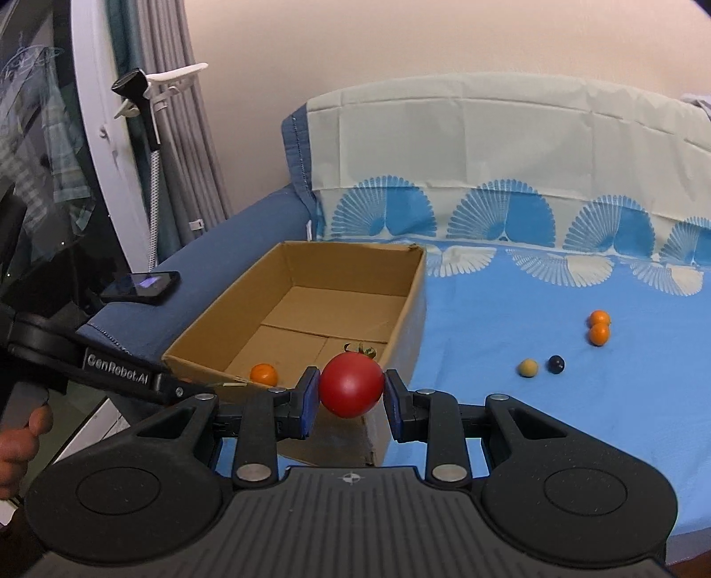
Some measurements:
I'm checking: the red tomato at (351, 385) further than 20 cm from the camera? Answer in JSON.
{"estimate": false}

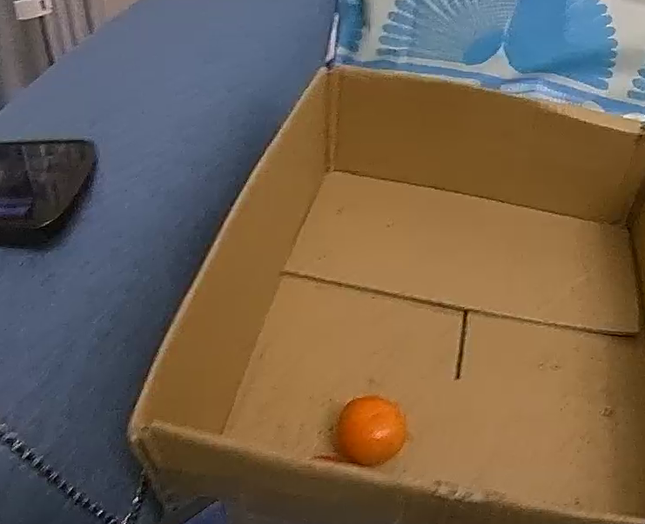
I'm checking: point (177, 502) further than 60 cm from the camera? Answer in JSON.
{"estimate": false}

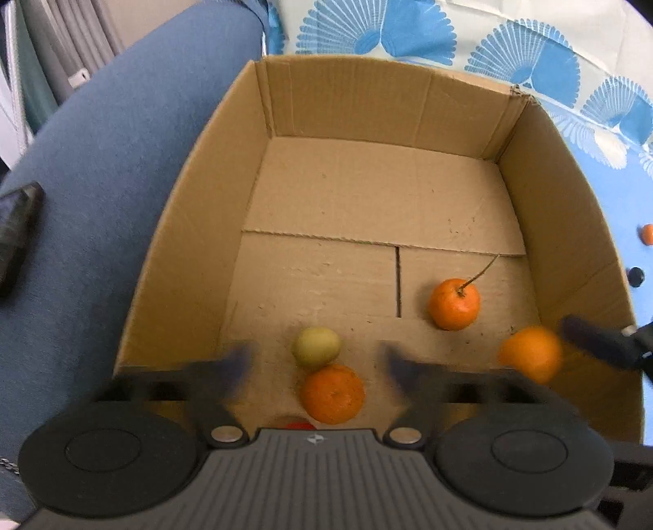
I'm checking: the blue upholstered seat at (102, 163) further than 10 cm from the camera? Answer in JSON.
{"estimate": true}

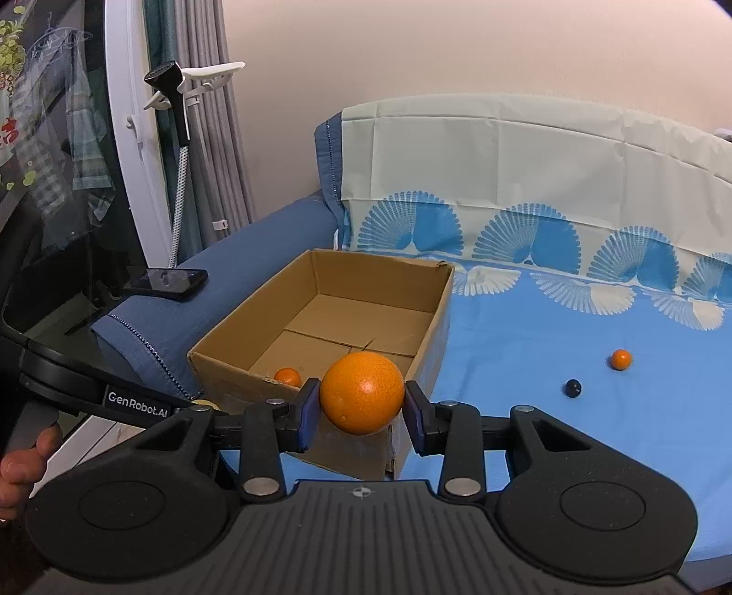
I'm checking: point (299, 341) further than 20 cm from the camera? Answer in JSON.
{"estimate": true}

